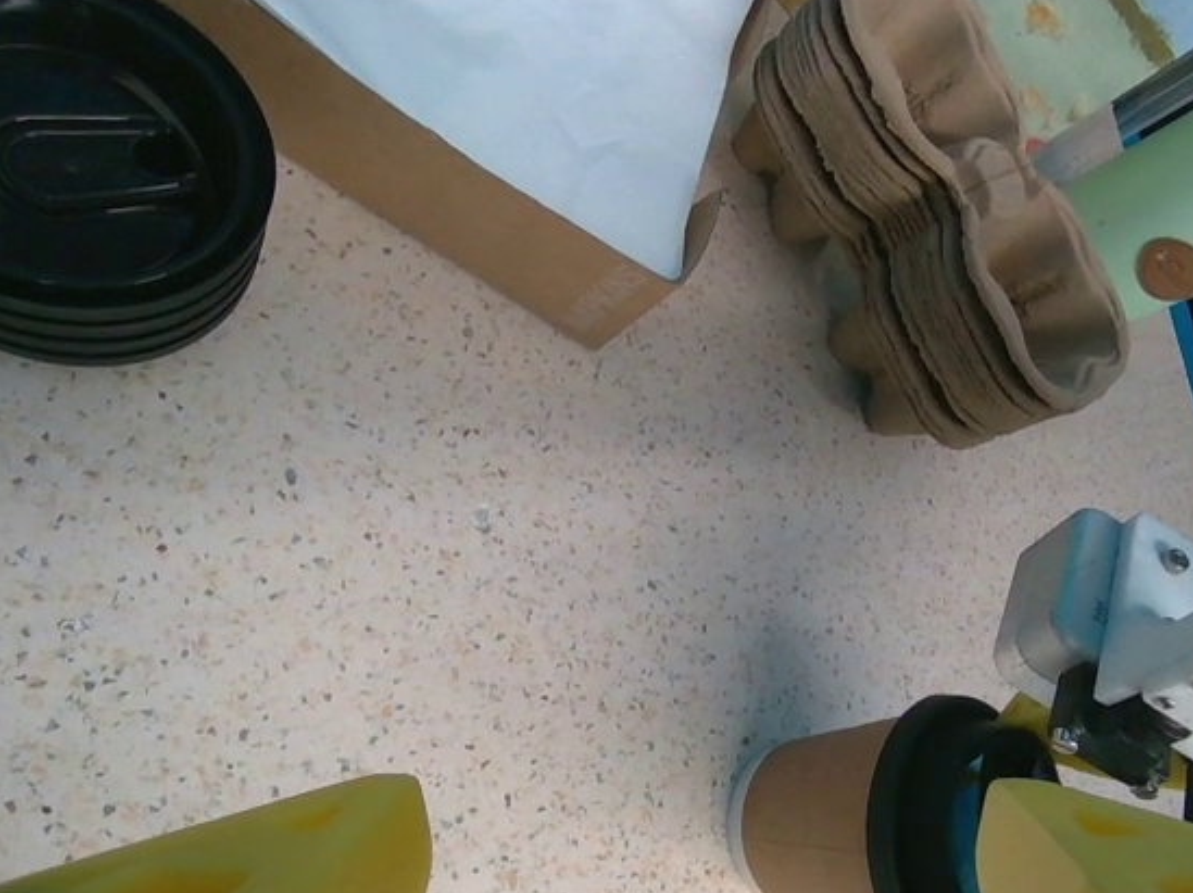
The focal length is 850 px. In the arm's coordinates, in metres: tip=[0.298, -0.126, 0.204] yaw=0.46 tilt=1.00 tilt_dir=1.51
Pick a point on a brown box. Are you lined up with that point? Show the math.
Brown box: at (331, 124)
Where the gripper would land if lowered vertically: (289, 811)
Error right in the image ≈ -0.028 m (measured in the arm's xy plane; from this camera angle, the point appears right of the landing spot)
Error up in the image ≈ 0.202 m
Image right, in the arm's axes = (cos(yaw), sin(yaw)) = (cos(0.46), sin(0.46)) = (0.896, 0.444)
Image up, in the arm's axes = (-sin(yaw), cos(yaw)) = (-0.444, 0.896)
Move = error right · image right + error up · image up = -0.028 · (0.896, 0.444) + 0.202 · (-0.444, 0.896) = (-0.115, 0.169) m
Target = tip + move = (0.298, -0.126) + (-0.115, 0.169) = (0.183, 0.043) m
Length of the move = √((-0.115)² + 0.169²) = 0.204 m
Lined up (within 0.02 m)? 0.204 ≥ 0.02, so no
